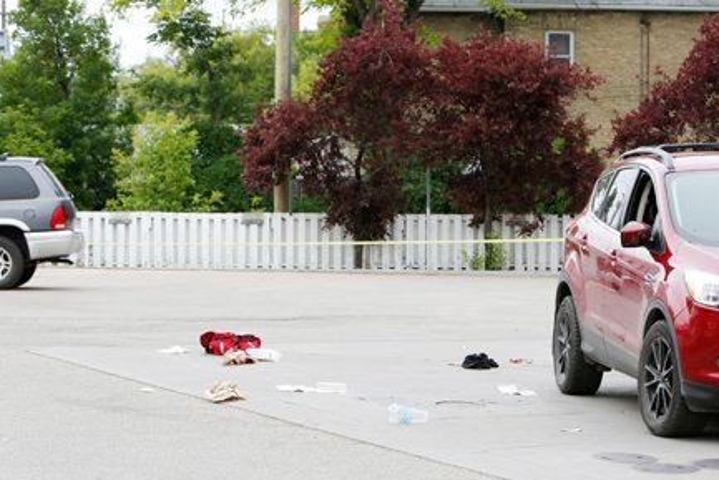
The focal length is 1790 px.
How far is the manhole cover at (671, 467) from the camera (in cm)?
979.7
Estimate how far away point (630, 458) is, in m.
10.195
